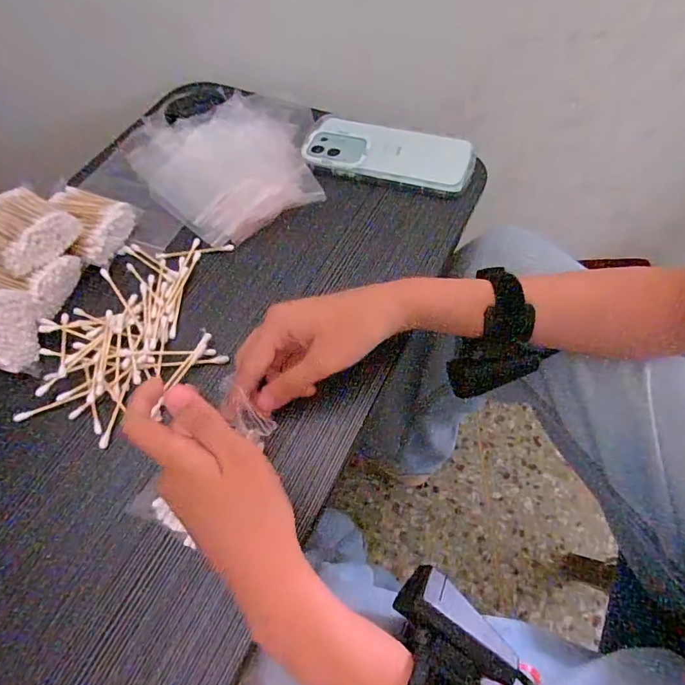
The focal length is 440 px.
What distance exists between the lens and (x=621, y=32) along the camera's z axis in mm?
505

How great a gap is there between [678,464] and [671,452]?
10 mm

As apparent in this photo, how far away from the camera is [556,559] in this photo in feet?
2.194

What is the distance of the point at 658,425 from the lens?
0.339 metres

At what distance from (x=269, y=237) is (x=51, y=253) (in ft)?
0.573

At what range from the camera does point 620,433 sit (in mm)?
351

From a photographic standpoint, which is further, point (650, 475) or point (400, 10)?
point (400, 10)

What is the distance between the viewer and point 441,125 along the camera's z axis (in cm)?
64.0

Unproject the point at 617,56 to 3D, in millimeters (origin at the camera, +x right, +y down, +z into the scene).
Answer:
(329, -336, 526)

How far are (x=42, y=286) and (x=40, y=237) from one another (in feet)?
0.122

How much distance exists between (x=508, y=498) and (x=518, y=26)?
67.2cm

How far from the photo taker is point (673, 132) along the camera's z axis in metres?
0.597

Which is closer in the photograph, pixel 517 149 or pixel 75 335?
pixel 75 335

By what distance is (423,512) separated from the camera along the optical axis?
0.733 meters

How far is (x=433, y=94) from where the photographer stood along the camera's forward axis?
0.598 metres

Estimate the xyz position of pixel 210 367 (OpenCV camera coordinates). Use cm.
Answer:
(-10.1, 2.1, 34.6)

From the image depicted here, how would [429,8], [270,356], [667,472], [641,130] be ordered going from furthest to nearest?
[641,130], [429,8], [667,472], [270,356]

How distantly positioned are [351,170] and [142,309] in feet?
0.764

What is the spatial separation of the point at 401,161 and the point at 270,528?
1.172ft

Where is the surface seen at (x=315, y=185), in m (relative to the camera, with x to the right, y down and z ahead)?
(-0.024, -0.146, 0.425)

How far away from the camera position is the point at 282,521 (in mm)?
230

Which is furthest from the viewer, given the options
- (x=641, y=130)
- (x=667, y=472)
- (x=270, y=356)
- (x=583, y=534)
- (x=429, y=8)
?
(x=583, y=534)

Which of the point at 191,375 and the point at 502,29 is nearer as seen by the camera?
the point at 191,375
